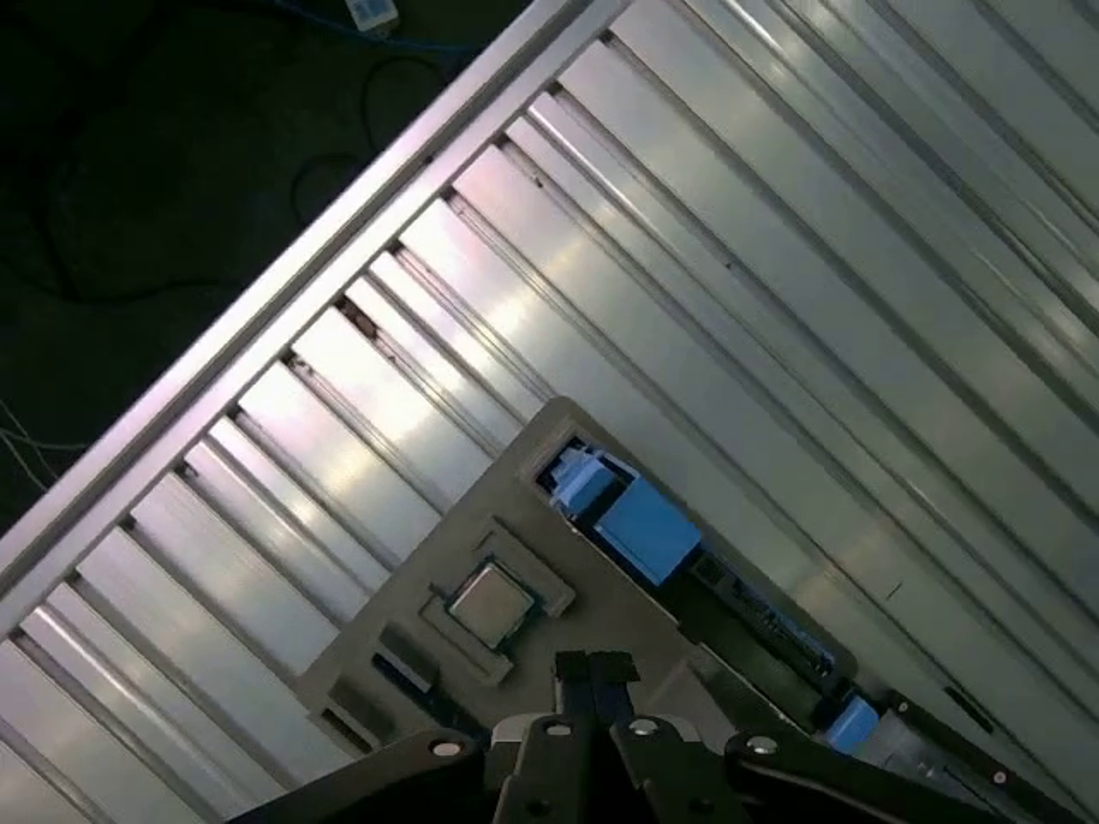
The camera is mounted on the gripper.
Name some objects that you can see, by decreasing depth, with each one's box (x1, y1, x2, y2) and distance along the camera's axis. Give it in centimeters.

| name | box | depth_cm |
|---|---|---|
| blue plastic part | [551, 450, 615, 520] | 20.1 |
| blue plastic part | [594, 477, 702, 585] | 20.0 |
| blue plastic part | [824, 695, 879, 755] | 19.7 |

